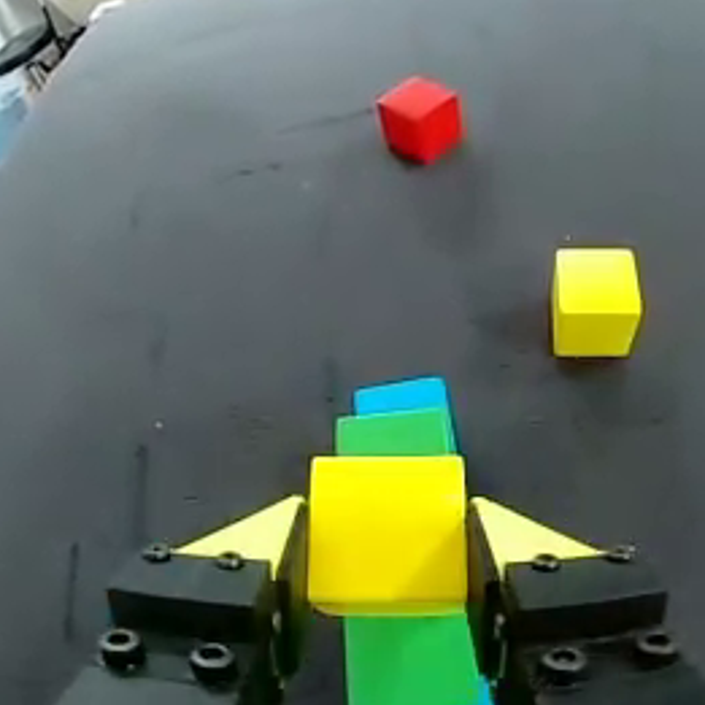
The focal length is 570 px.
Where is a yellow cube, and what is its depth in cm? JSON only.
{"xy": [387, 541], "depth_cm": 10.4}
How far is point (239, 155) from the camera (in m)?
0.331
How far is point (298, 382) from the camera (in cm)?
22.9
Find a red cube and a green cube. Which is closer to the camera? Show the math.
Red cube: at (422, 114), depth ~ 27.3 cm
Green cube: at (417, 433), depth ~ 14.5 cm
Depths: 14.5 < 27.3
Closer: green cube
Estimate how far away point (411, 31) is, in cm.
38.9
